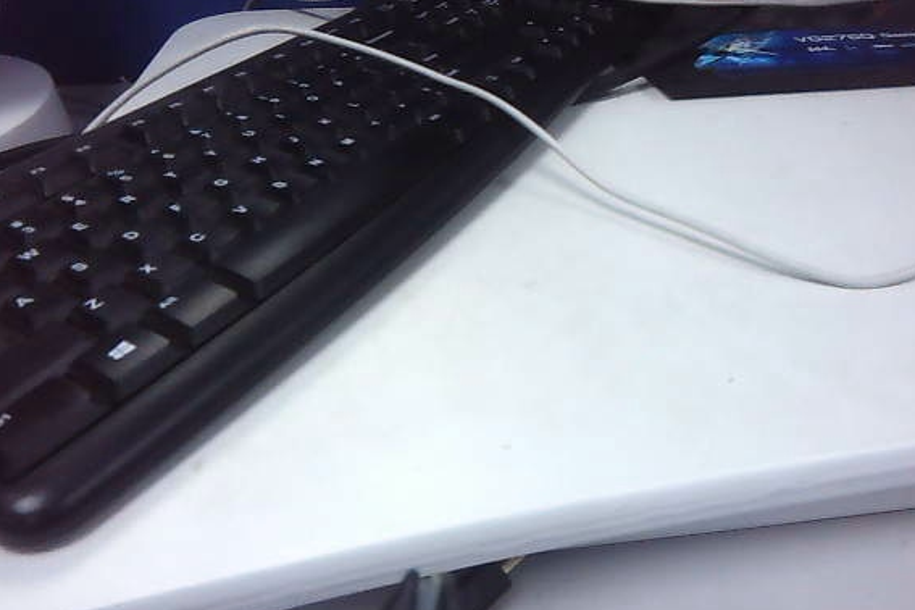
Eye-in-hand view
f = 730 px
To bring the tool in line with the black keyboard at pixel [213, 200], nudge it left.
In this image, the depth of the black keyboard at pixel [213, 200] is roughly 0.24 m.
